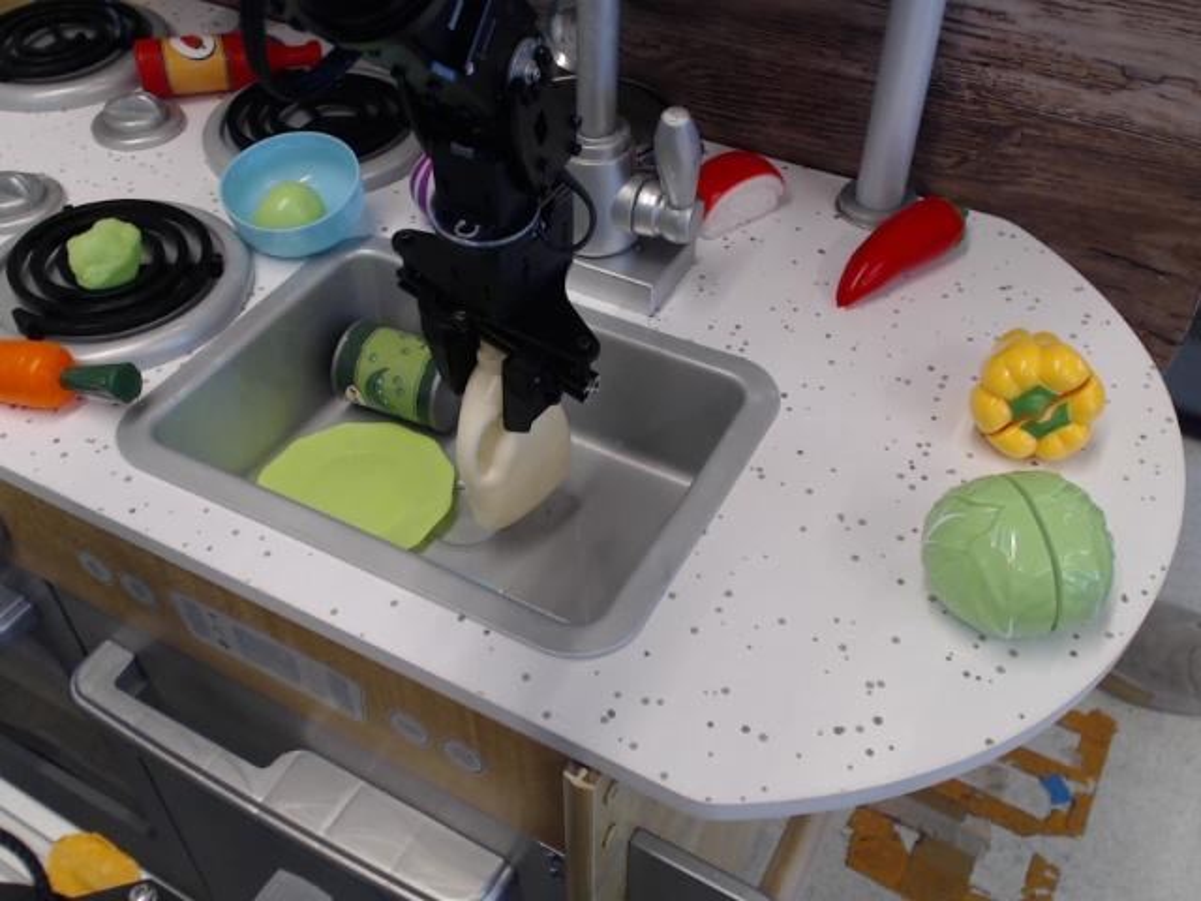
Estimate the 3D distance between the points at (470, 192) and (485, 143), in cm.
2.0
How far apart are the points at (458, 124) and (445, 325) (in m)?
0.106
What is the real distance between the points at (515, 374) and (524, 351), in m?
0.010
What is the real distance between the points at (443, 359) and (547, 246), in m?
0.078
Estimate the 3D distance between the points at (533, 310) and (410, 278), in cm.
6.5
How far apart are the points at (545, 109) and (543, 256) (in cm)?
7.6
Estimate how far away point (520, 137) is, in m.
0.363
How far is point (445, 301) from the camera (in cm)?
46.8
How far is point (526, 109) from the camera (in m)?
0.357
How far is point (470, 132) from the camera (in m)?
0.383
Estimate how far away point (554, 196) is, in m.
0.420
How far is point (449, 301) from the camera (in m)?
0.468
